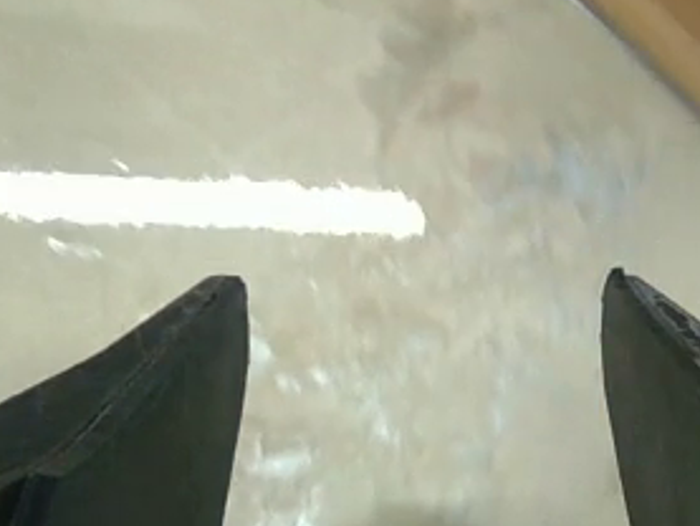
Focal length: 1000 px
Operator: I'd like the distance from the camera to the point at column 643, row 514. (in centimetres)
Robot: 12.4 centimetres
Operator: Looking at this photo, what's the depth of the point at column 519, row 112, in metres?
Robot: 0.380 metres
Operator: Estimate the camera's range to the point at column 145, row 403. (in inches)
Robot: 3.9 inches
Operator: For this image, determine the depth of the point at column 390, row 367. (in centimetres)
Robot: 36.4 centimetres
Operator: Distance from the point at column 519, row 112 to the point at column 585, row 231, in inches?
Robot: 2.1 inches
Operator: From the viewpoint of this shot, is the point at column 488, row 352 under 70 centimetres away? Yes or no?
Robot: Yes
